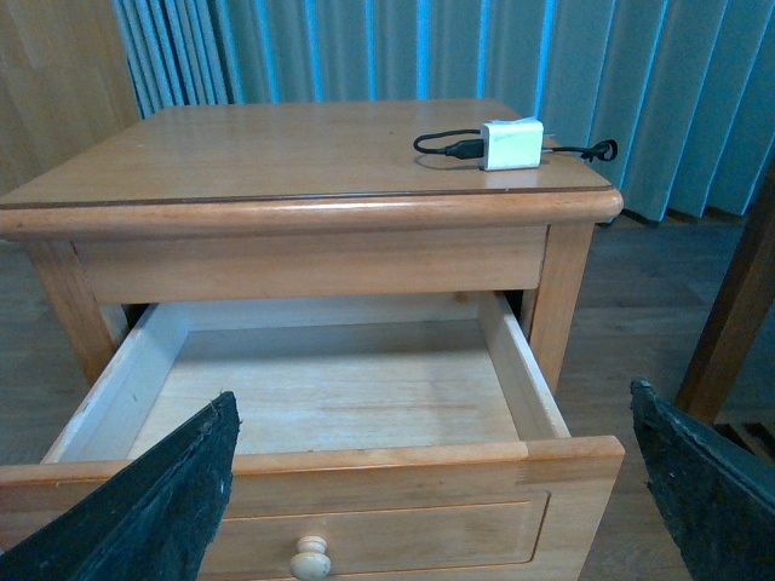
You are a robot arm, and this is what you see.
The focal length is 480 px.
- the small white charger block near (512,143) sideways distance from gripper: 9 cm to the right
- measured depth of the small white charger block near (512,143): 40 cm
